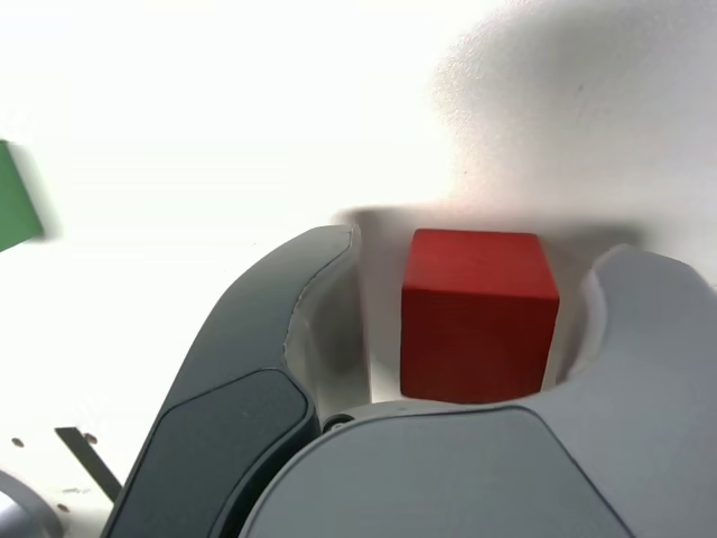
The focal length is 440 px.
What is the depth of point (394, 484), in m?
0.053
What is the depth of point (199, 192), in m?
0.163
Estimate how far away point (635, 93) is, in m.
0.119
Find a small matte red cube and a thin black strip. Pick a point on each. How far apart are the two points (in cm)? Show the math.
Small matte red cube: at (478, 294), depth ≈ 11.1 cm
Thin black strip: at (71, 436), depth ≈ 26.3 cm
Difference in the image plane ≈ 22.5 cm
Depth difference = 26.3 − 11.1 = 15.2 cm
Total distance = √(difference in the image plane² + depth difference²) = √(22.5² + 15.2²) = 27.2 cm
